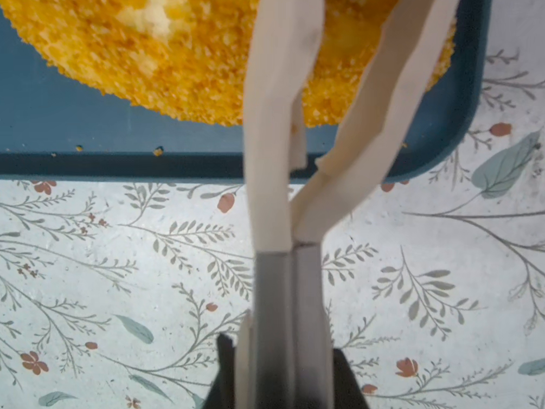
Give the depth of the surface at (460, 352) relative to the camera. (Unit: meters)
0.193 meters
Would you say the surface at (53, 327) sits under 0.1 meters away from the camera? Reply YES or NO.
NO
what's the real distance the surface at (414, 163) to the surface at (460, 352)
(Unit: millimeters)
104 millimeters
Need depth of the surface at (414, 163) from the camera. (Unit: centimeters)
15.0 centimeters
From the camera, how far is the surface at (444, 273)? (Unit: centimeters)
17.8 centimeters
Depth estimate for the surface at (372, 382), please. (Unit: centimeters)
21.0 centimeters
